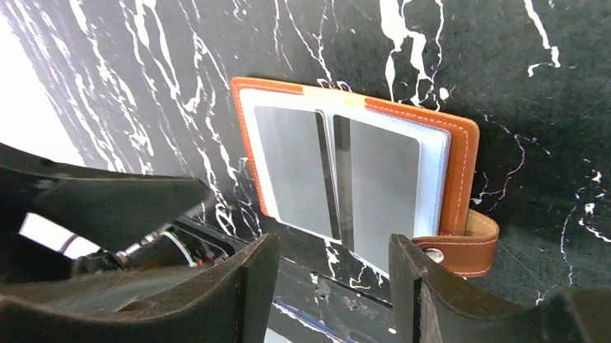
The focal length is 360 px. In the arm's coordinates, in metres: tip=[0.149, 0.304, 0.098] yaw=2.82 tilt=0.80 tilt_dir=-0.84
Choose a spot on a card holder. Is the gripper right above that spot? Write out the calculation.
Card holder: pixel (461, 247)
Spot straight below the gripper: (414, 186)
Gap right in the image ≈ 0.037 m
Gap up in the image ≈ -0.011 m
Image right, in the arm's axes = (cos(yaw), sin(yaw)) = (cos(2.82), sin(2.82)) = (-0.949, 0.316)
Image up, in the arm's axes = (-sin(yaw), cos(yaw)) = (-0.316, -0.949)
Move = gap right * image right + gap up * image up = 0.037 * (-0.949, 0.316) + (-0.011) * (-0.316, -0.949) = (-0.032, 0.022) m
New position = tip + move = (0.149, 0.304) + (-0.032, 0.022) = (0.117, 0.326) m
Distance to move = sqrt((-0.032)^2 + 0.022^2) = 0.039 m
Lined up (within 0.02 m)? 0.039 >= 0.02, so no
